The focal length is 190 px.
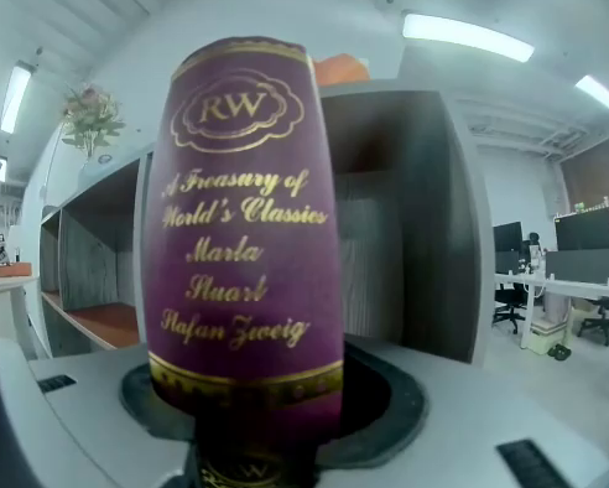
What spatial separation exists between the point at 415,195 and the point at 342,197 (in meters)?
0.088

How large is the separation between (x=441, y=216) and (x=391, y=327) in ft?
0.490

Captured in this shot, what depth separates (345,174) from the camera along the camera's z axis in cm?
23.3

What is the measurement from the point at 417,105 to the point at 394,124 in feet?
0.087

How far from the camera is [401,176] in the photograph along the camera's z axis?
198mm

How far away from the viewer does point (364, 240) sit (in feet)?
0.746

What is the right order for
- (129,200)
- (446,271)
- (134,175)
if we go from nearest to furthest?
(446,271) → (134,175) → (129,200)

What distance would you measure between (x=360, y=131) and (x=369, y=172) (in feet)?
0.297

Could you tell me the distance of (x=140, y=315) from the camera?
0.122 meters

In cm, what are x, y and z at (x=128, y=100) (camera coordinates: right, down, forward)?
(-53.3, -45.5, 33.6)

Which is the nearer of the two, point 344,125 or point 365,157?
point 344,125

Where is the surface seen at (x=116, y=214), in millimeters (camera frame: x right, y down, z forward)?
(-396, -62, 279)

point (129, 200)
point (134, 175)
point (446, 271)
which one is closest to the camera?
point (446, 271)

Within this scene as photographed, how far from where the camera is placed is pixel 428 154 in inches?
5.25

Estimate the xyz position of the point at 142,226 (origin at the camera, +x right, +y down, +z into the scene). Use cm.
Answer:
(-14.2, -1.6, 12.9)

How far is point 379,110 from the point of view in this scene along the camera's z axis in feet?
0.390

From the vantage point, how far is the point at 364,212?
22.9 cm

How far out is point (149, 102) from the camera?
0.316m

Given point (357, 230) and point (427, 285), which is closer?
point (427, 285)

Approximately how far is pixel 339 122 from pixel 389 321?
0.728ft

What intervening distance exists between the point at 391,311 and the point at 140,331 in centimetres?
27.1

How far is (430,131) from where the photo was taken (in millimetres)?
121

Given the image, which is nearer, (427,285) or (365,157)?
(427,285)
